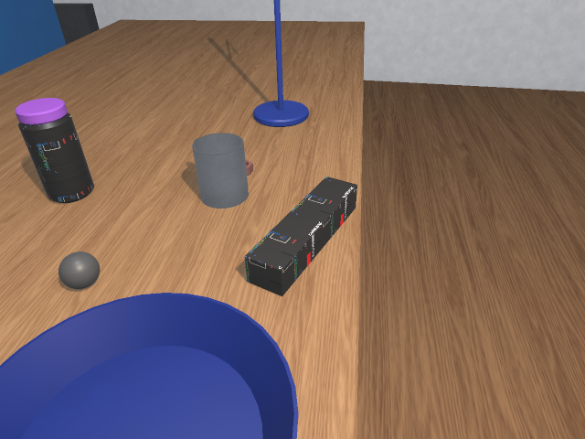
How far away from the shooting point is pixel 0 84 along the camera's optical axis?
1040 mm

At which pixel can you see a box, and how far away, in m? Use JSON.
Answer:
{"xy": [300, 236], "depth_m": 0.475}

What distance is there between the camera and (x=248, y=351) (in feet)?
1.214

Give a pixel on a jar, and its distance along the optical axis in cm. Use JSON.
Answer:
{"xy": [55, 149], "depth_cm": 55.9}

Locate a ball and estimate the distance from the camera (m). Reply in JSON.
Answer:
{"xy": [79, 270], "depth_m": 0.446}

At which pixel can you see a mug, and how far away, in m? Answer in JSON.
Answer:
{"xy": [221, 169], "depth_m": 0.556}

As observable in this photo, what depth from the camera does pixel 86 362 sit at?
38.1cm

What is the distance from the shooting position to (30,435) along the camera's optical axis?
335mm

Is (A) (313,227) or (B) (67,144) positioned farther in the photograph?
(B) (67,144)

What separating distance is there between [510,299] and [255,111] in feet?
3.407

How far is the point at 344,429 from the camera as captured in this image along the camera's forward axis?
33.8cm

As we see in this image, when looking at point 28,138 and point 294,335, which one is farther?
point 28,138

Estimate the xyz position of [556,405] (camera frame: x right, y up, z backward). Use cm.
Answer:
(65.5, -46.2, -108.3)

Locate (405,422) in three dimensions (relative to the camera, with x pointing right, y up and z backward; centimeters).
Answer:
(27.4, -49.1, -105.6)

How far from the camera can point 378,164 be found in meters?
2.111

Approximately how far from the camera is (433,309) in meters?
1.347

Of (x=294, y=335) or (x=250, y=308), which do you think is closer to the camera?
(x=294, y=335)

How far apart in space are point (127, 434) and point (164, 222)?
0.286 metres

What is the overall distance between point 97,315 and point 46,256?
0.181m

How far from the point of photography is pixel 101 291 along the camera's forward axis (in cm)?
46.6

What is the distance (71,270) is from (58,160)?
19.5cm
